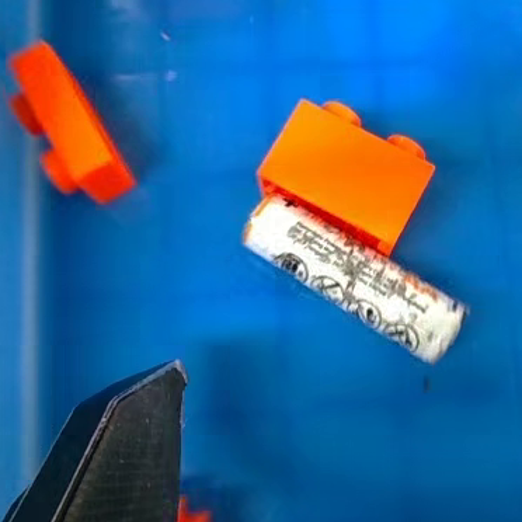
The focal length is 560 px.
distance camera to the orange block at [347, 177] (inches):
4.4
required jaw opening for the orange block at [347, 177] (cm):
2.1
